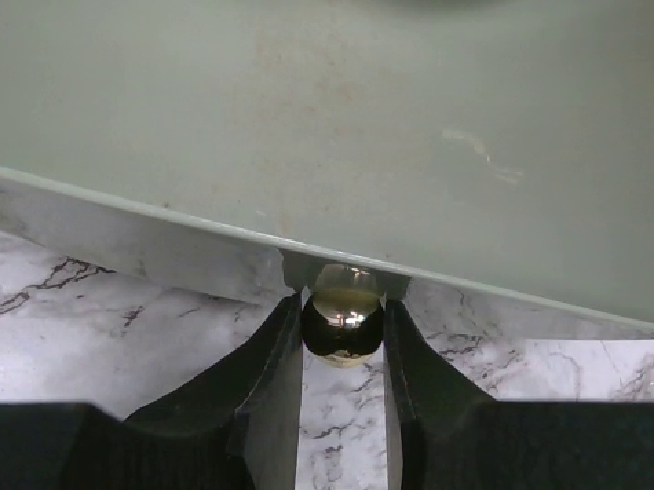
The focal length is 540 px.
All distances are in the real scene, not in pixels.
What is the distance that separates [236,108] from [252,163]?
22 mm

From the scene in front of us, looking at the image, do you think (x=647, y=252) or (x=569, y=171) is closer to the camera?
(x=647, y=252)

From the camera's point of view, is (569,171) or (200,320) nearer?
(200,320)

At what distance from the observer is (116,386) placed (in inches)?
6.67

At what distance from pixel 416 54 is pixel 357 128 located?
0.05m

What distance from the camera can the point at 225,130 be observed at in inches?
7.68

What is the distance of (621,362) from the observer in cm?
28.4

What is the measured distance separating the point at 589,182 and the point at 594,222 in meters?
0.02

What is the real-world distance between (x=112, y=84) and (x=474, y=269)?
14.4 centimetres

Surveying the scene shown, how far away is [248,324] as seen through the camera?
0.19 meters

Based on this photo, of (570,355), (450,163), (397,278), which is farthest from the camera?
(570,355)

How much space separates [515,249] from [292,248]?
11.7cm

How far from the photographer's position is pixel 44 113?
172mm

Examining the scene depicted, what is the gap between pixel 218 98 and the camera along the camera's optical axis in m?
0.20

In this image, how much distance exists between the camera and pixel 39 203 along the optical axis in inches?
4.64

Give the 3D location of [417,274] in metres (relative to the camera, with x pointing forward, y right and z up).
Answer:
(0.129, 0.022, -0.007)

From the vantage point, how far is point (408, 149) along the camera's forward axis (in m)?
0.22

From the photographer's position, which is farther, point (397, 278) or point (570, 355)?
point (570, 355)

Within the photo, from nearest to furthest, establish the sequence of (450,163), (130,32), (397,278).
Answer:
(397,278), (130,32), (450,163)

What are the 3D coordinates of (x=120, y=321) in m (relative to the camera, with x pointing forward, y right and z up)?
(0.174, -0.065, -0.024)

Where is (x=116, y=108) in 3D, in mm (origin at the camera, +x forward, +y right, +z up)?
(182, -69, 45)

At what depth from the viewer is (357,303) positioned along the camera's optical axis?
139 mm

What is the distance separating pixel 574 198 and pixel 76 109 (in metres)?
0.18
